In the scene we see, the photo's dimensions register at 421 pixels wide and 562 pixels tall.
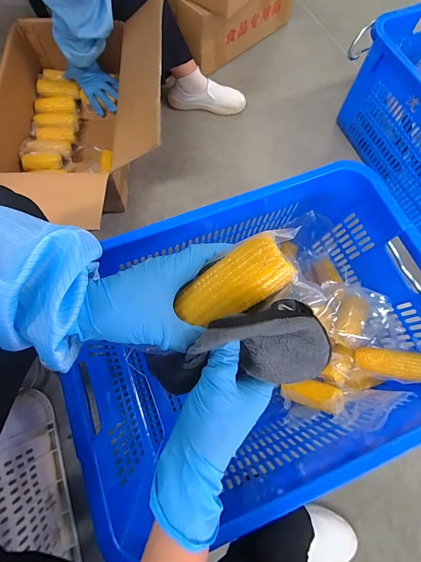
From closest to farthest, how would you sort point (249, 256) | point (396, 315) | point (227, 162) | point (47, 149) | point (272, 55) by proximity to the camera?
point (249, 256) → point (396, 315) → point (47, 149) → point (227, 162) → point (272, 55)

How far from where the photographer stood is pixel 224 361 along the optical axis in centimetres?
25.3

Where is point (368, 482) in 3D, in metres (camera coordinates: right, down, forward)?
(0.330, 0.419, 0.775)

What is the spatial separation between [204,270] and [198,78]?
2.729 feet

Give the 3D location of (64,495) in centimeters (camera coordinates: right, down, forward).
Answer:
(-30.5, 42.6, 69.4)

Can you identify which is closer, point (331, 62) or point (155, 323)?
point (155, 323)

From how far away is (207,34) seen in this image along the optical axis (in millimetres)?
870

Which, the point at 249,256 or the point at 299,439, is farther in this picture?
the point at 299,439

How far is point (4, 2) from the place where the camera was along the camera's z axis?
0.738 meters

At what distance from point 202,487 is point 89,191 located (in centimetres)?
54.8

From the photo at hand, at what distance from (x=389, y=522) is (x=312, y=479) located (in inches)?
16.12

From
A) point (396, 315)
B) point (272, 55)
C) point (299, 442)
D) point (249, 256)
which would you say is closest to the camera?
point (249, 256)

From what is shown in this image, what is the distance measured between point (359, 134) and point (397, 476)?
85.1cm

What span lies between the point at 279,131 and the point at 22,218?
2.903ft

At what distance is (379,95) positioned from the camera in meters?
0.790

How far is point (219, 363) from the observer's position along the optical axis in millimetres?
253

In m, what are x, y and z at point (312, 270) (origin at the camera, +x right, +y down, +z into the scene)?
(0.226, -0.033, 0.741)

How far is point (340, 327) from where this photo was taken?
0.636 meters

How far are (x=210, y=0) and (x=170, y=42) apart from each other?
0.157 m

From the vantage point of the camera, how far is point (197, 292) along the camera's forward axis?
28.0cm

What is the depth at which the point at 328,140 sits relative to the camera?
3.127 feet

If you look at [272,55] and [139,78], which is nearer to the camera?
[139,78]

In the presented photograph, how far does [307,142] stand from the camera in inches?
37.32
